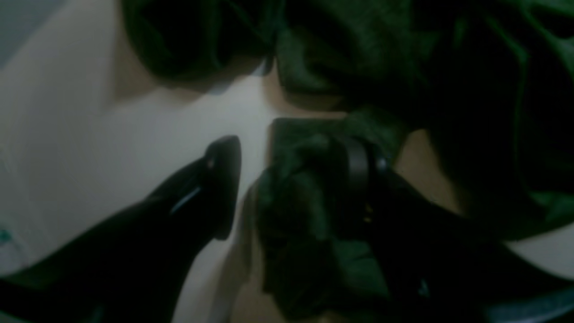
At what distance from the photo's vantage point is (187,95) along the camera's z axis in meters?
0.151

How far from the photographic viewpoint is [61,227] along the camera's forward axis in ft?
0.501

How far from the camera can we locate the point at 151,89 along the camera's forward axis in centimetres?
15.3

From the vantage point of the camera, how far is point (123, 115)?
153 millimetres

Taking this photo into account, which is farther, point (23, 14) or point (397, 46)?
point (23, 14)

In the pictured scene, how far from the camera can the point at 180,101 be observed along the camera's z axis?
0.151m

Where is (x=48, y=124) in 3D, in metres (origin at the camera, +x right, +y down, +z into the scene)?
(-0.159, -0.026, 0.156)

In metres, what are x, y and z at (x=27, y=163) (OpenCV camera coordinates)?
(-0.173, 0.000, 0.156)

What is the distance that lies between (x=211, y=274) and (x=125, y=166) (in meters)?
0.086

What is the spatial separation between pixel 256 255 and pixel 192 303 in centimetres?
4.9

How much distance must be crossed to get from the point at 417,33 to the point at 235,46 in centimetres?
10.1

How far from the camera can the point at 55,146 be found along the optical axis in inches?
6.12

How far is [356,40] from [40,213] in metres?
0.218

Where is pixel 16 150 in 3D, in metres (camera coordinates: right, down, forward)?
(-0.182, -0.009, 0.157)

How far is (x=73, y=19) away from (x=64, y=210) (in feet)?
0.413

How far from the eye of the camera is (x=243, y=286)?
14.3cm

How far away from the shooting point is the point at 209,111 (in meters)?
0.149

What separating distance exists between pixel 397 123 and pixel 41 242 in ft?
0.754

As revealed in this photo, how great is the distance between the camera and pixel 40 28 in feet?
0.525
